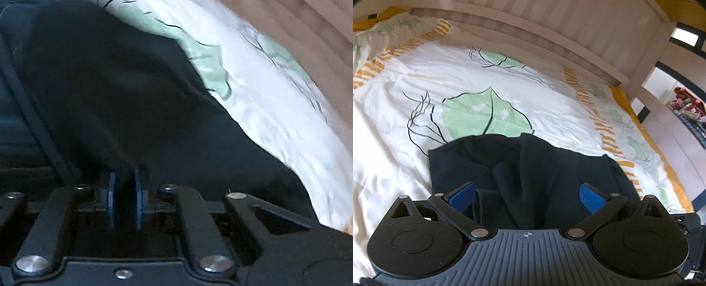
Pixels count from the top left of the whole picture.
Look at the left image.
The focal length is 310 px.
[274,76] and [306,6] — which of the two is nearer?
[274,76]

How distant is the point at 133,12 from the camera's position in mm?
486

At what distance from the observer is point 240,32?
2.548ft

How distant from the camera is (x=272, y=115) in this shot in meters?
0.519

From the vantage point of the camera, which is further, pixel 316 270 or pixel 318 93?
pixel 318 93

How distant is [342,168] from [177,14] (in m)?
0.448

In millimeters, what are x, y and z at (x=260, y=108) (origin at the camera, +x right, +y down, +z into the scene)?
(143, -55, 513)

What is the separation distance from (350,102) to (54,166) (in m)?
0.942

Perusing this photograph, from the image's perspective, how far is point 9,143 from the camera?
0.624ft

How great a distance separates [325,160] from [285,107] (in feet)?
0.414

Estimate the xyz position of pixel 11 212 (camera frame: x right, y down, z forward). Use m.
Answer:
(-0.043, 0.020, 0.074)

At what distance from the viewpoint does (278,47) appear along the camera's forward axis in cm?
83.5

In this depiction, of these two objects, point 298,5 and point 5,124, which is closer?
point 5,124

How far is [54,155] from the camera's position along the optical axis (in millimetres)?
205

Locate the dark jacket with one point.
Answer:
(114, 87)

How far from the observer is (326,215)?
387 millimetres

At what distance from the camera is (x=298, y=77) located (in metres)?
0.730

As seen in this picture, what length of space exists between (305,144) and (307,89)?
0.810ft
